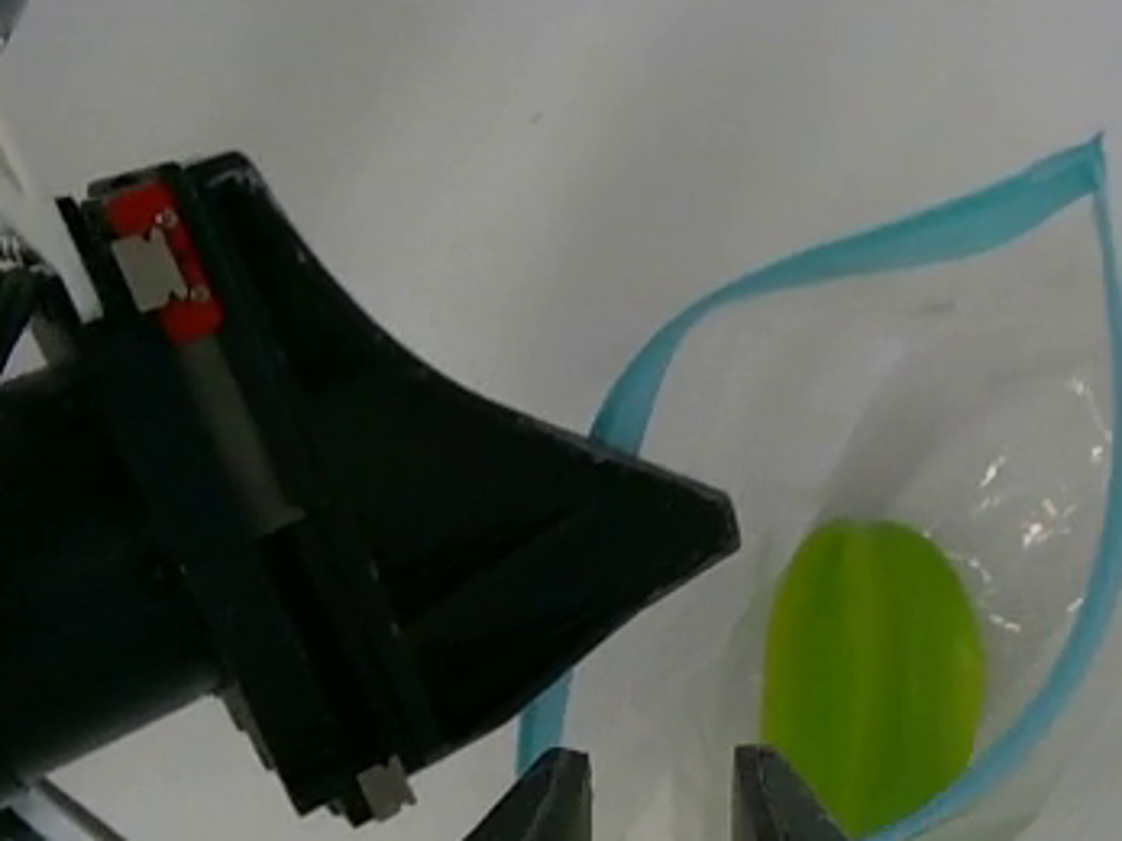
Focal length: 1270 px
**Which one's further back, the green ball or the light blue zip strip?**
light blue zip strip

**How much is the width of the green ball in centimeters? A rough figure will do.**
6

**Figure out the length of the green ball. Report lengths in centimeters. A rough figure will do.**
9

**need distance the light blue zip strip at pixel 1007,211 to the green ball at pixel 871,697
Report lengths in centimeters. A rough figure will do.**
16

